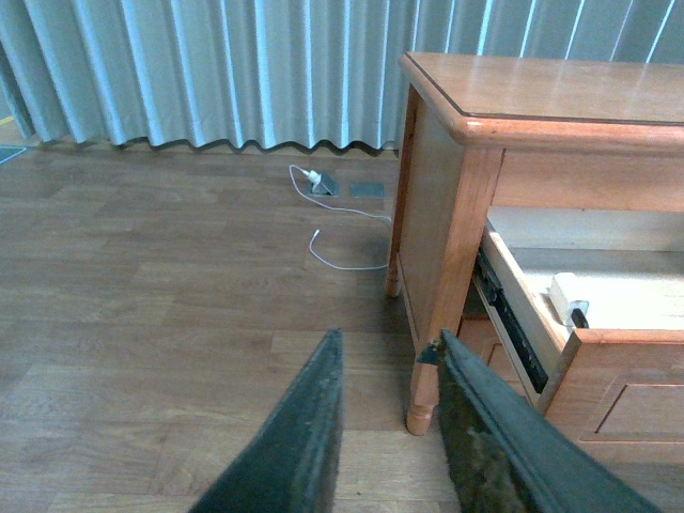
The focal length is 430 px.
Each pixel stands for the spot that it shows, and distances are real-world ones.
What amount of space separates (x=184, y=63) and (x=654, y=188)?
1.551 metres

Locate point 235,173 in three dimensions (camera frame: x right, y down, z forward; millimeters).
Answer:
(-382, -319, 1537)

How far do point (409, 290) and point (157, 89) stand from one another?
4.524ft

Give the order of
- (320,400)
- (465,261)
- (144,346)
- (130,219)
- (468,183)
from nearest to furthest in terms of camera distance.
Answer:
(320,400) → (468,183) → (465,261) → (144,346) → (130,219)

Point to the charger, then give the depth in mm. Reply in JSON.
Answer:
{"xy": [565, 296], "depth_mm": 440}

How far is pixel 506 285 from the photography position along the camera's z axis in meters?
0.416

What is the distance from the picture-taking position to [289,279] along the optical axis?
1.020m

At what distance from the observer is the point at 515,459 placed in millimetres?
64

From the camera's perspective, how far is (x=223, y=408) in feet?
2.352

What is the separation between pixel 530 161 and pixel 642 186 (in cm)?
12.3

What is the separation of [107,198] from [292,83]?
0.772 meters

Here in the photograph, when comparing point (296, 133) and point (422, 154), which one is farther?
point (296, 133)

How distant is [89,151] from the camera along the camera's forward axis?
66.12 inches

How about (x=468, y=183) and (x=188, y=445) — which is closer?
(x=468, y=183)

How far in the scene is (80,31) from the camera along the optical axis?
1.459 metres

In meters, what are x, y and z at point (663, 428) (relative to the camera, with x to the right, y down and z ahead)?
(0.251, 0.129, 0.329)

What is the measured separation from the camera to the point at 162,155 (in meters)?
1.663

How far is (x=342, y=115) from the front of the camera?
164.1 centimetres
